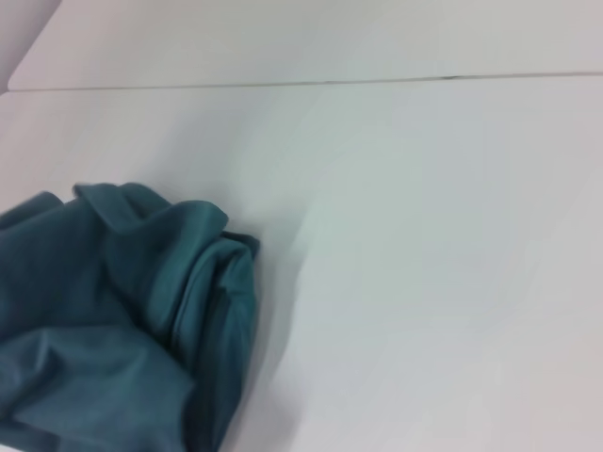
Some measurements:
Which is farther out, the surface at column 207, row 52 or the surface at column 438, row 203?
The surface at column 207, row 52.
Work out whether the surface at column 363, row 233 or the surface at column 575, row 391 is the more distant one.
The surface at column 363, row 233.
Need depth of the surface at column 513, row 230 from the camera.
About 353 mm.
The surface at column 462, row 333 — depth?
About 336 mm.
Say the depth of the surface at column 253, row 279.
About 419 mm.
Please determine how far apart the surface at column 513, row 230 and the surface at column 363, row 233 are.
About 102 mm.
